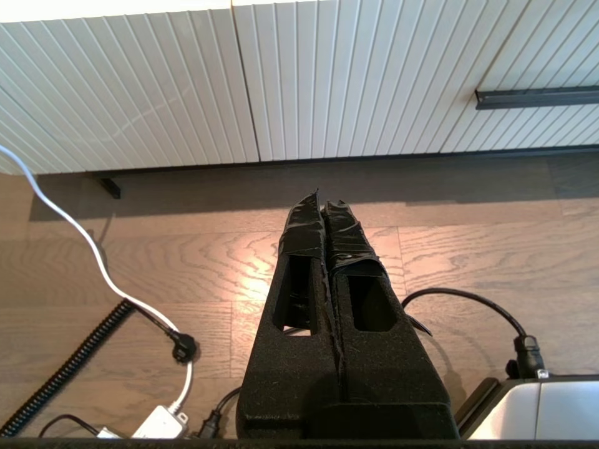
Taking pixel column 254, row 114 as the closer one, how much farther is pixel column 53, row 214? In cm, please. Number only.

22.8

Which would the camera see as farther away: pixel column 183, row 124 or pixel column 576, row 289?

pixel column 576, row 289

Report the depth value at pixel column 215, row 45. In cm, please. Number only.

45.9

So how far away from us is pixel column 542, row 104 in this picture? In cm, please. Number only.

56.6

Looking at this photo, what's the depth of pixel column 347, row 131? In cm, please. Number only.

63.3

Estimate the distance that separates pixel column 183, row 124 and pixel column 53, row 214. In cm, please. Number only.

41.4

